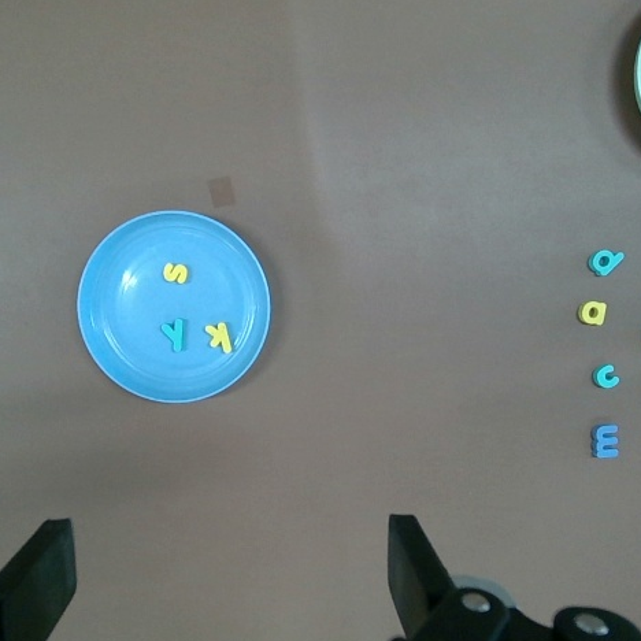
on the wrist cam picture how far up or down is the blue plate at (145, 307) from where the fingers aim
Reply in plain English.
Roughly 4.7 centimetres up.

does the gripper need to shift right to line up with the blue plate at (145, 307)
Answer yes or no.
no

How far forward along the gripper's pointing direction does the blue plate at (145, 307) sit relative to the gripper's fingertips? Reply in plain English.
Around 40.5 centimetres to go.

